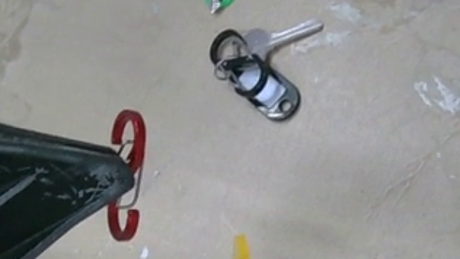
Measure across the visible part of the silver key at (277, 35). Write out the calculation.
Physical size ≈ 3.8 cm
Endpoints: (249, 49), (310, 19)
Size in pixels = √((310 − 249)² + (49 − 19)²) = 68 px
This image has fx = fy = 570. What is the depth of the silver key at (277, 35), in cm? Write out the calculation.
Distance = focal length × physical size ÷ size in pixels = 570 × 3.8 ÷ 68 = 31.9 cm
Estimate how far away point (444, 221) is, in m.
0.26
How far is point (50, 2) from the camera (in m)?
0.41
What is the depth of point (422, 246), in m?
0.26
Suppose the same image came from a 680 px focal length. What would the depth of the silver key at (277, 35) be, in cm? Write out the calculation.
Distance = focal length × physical size ÷ size in pixels = 680 × 3.8 ÷ 68 = 38.0 cm
